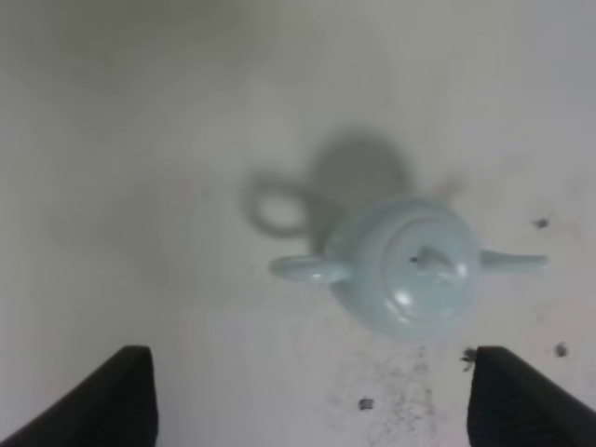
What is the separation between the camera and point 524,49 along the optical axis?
352 mm

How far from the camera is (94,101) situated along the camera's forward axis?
274mm

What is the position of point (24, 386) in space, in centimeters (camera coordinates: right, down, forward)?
(-12.9, 7.4, 26.6)

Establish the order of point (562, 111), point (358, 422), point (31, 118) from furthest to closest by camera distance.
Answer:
point (562, 111) > point (358, 422) > point (31, 118)

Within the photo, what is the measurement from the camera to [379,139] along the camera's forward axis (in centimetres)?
32.1

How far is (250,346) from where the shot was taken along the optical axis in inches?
11.78

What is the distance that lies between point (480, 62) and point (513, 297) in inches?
5.69

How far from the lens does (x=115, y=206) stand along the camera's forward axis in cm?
27.7

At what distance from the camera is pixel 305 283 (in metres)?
0.307

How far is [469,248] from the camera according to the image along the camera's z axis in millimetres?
260

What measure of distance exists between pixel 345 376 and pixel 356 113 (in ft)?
0.484

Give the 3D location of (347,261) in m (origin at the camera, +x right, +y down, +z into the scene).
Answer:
(0.021, 0.016, 0.265)

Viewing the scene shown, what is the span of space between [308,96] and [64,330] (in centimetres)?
17.1

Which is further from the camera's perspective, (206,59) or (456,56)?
(456,56)

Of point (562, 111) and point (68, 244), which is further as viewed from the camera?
point (562, 111)

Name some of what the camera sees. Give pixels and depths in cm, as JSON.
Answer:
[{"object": "teapot", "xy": [410, 280], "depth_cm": 24.7}]

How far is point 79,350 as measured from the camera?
273 mm

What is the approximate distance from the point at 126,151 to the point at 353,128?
0.122m
